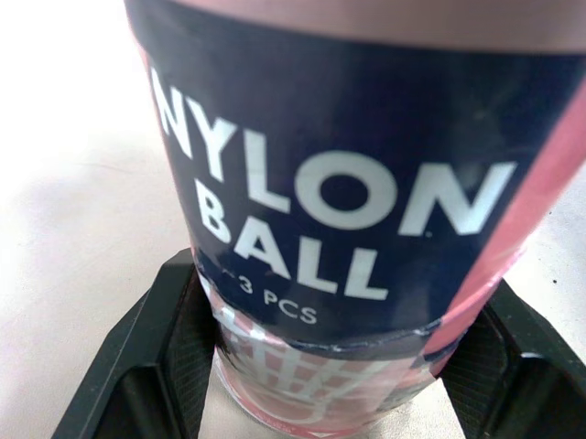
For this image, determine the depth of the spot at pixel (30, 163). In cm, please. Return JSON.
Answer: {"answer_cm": 14.1}
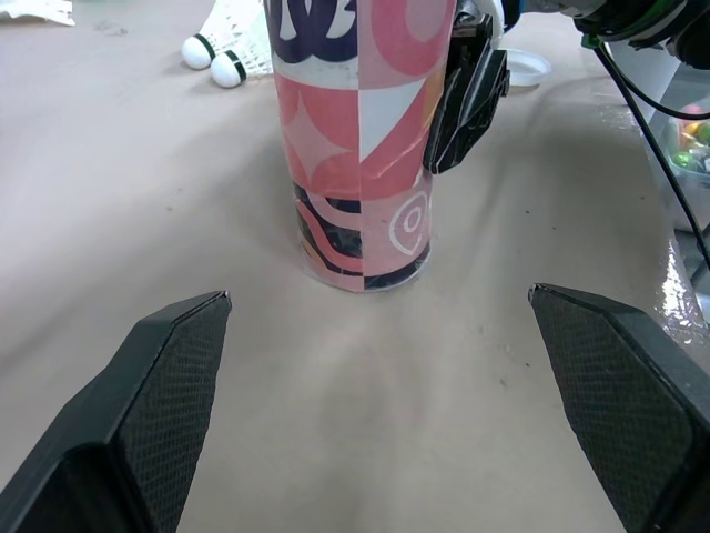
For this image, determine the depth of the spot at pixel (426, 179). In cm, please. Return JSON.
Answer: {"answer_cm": 17.5}
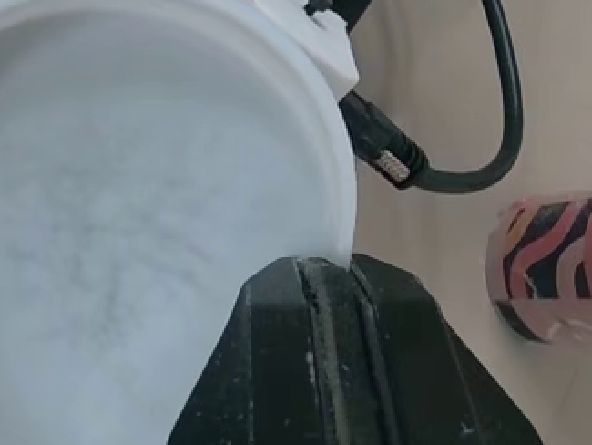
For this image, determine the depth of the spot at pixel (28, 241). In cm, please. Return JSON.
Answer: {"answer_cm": 10.6}
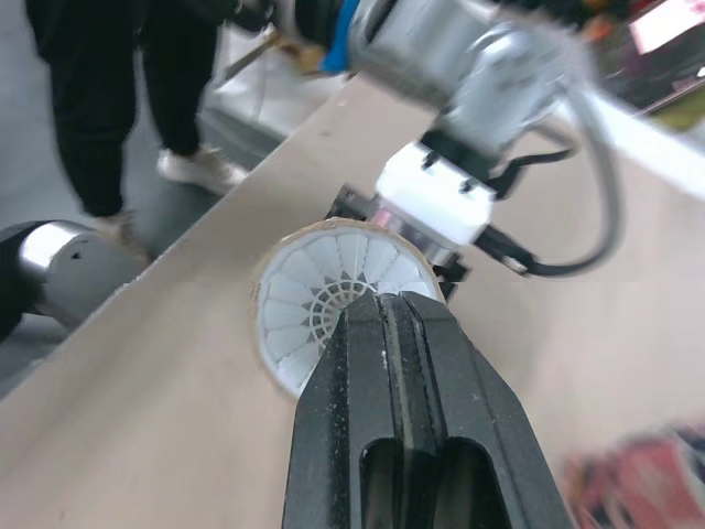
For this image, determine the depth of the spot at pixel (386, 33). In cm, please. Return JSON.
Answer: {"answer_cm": 22.6}
